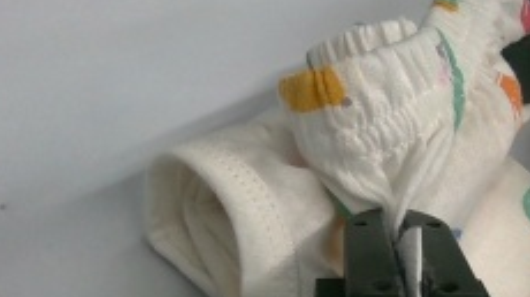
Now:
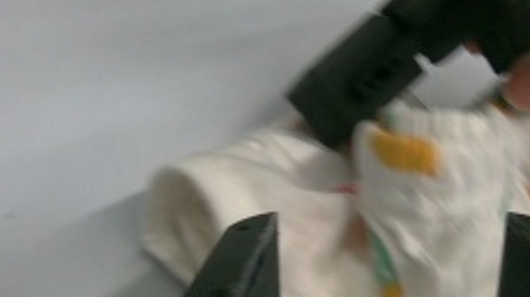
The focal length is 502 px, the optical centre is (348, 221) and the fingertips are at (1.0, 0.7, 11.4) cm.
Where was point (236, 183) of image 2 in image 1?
[241, 166]
